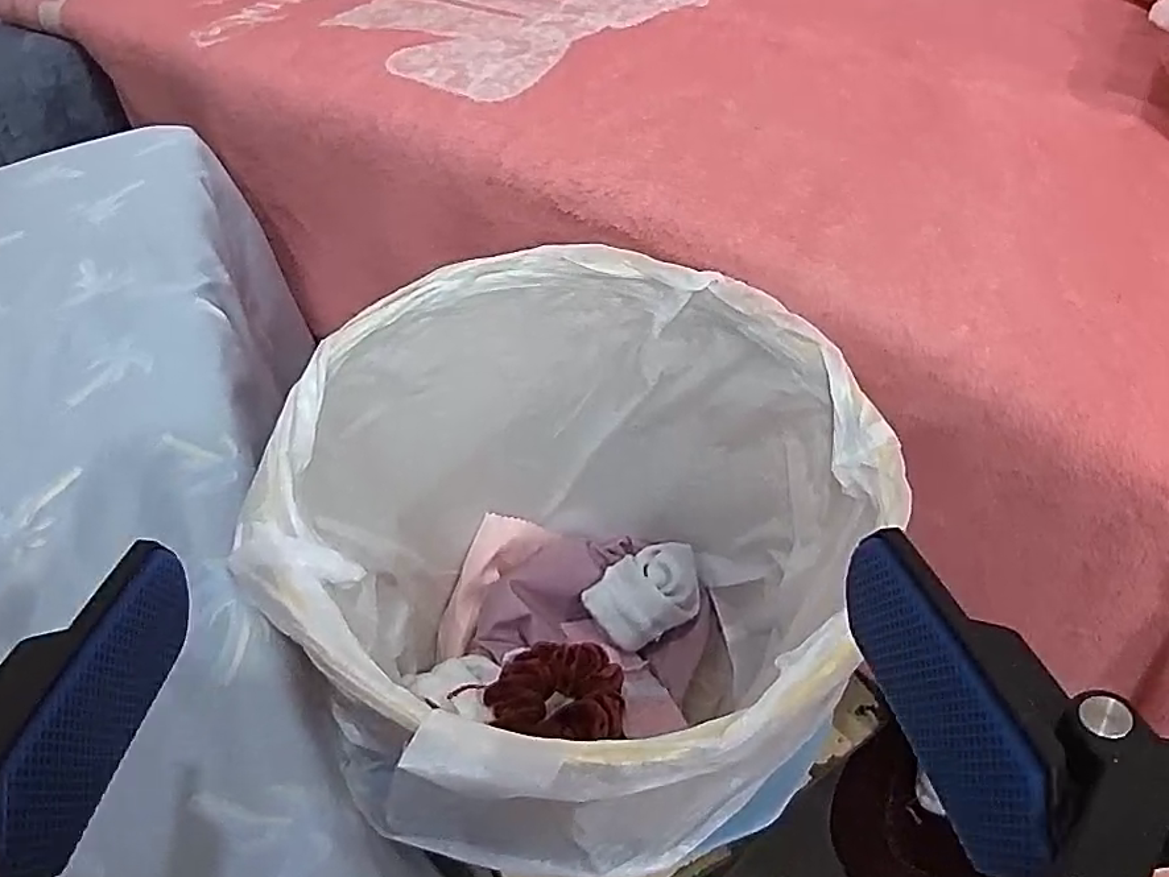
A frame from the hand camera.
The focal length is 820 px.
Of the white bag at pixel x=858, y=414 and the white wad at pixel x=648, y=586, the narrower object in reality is the white wad.
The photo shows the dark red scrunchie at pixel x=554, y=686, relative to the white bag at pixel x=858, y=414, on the left.
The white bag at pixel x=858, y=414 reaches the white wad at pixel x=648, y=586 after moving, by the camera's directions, 6.8 cm left, 10.7 cm down and 11.7 cm forward.
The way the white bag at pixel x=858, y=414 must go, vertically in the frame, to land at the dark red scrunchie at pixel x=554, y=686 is down.
